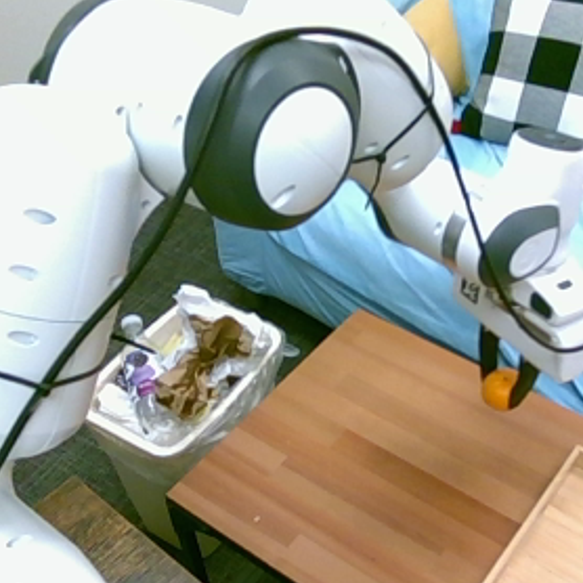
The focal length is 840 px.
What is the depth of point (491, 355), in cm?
104.3
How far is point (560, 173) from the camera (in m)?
0.816
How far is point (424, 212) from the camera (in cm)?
83.0
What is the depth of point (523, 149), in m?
0.821
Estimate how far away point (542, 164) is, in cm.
81.1
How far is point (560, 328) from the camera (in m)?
0.896
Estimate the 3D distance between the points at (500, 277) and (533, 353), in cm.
17.9
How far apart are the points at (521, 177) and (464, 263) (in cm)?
9.7
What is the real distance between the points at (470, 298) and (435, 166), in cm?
42.5
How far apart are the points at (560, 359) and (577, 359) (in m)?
0.018
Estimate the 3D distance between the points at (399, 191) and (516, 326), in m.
0.386
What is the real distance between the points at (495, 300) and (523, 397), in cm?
13.4
